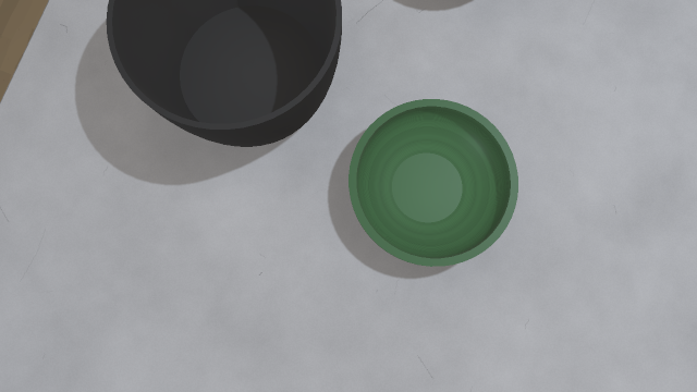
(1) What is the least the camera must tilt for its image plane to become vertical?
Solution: 82°
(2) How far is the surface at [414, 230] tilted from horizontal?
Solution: 25°
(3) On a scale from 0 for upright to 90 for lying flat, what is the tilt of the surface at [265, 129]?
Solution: 2°
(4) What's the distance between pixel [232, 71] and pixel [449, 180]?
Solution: 14.8 cm
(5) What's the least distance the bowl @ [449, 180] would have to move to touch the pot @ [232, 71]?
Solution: 2.9 cm
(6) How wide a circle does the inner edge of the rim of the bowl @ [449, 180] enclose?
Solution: 8.5 cm
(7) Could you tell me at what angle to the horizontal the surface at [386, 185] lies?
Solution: 23°
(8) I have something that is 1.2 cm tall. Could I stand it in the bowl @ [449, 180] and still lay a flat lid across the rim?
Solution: yes
